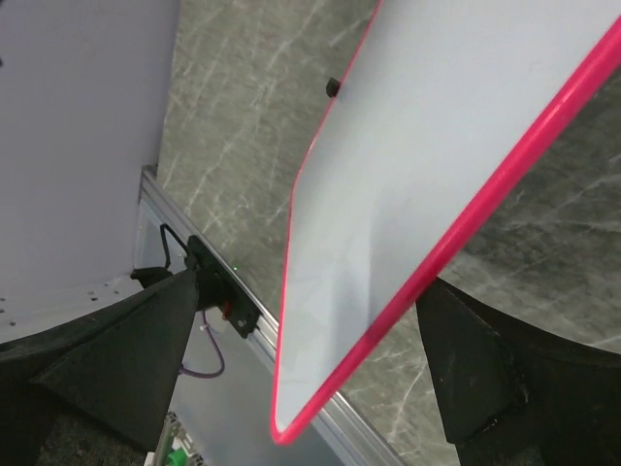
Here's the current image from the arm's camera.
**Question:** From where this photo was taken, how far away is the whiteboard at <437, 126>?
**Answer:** 0.146 m

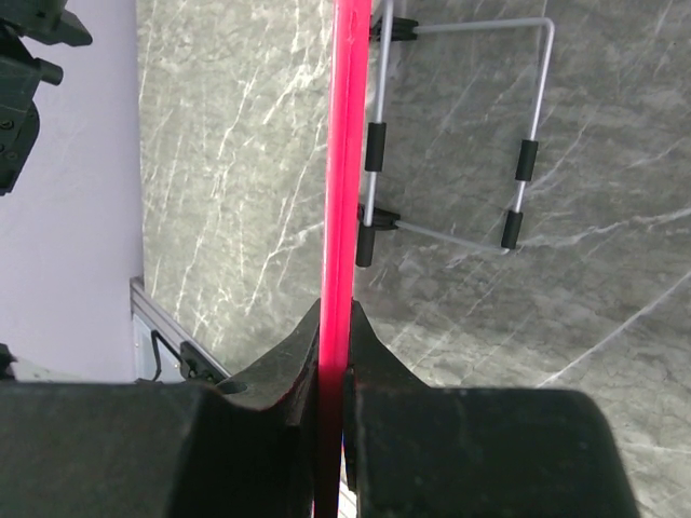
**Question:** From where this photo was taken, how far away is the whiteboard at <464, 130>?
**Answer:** 0.312 m

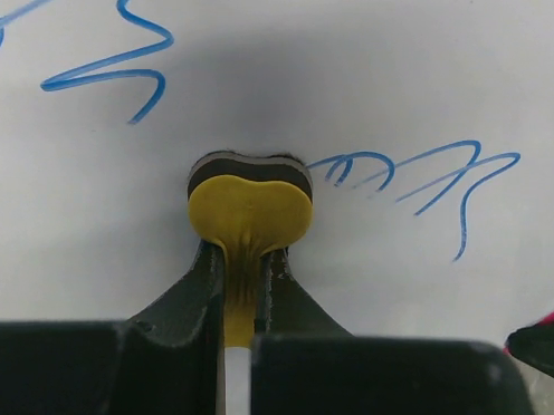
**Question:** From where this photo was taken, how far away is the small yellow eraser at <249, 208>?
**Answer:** 0.124 m

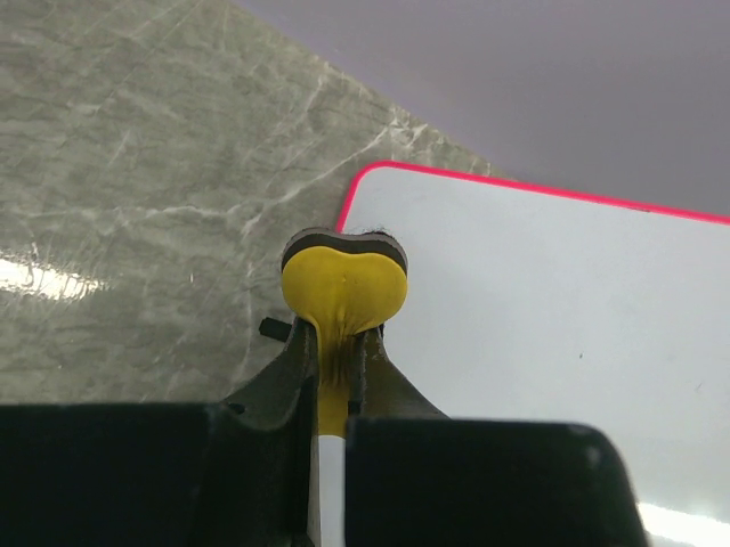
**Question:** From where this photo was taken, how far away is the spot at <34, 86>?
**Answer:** 0.261 m

